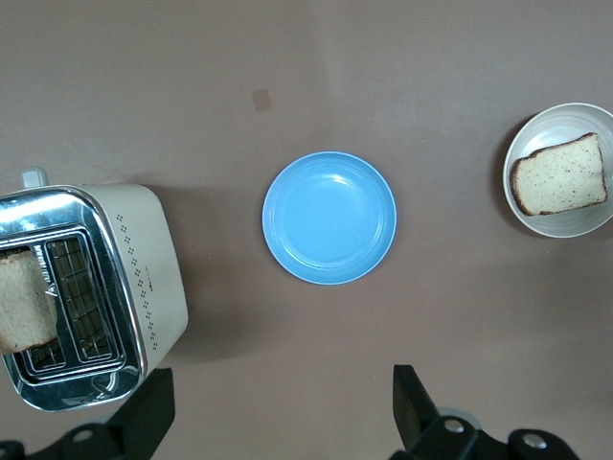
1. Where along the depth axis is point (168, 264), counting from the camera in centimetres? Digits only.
52.0
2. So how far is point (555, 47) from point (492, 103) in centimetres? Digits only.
11.9
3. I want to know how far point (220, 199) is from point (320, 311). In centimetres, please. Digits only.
23.5
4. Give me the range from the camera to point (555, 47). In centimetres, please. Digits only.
54.4
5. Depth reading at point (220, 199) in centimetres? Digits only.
56.5
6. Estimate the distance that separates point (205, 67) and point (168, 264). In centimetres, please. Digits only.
28.9
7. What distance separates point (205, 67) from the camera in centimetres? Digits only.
53.6
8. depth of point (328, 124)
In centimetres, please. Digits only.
55.2
